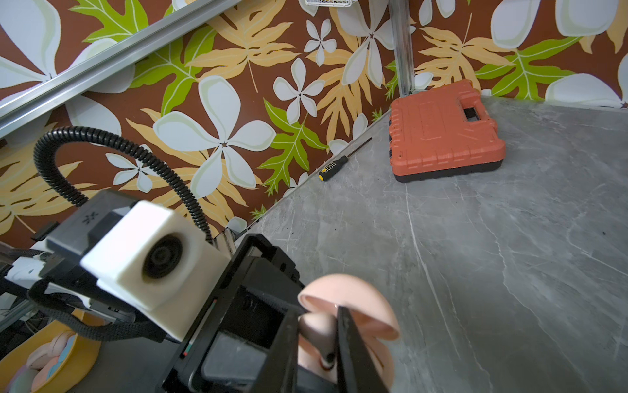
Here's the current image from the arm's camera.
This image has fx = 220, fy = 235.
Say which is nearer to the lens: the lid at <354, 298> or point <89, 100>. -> lid at <354, 298>
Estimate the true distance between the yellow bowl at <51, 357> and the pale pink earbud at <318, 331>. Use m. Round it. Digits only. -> 0.77
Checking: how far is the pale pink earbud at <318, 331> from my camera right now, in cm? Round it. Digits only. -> 10
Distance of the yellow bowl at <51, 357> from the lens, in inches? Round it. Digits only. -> 20
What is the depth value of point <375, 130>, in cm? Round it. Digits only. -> 66
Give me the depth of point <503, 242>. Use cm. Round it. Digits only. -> 33
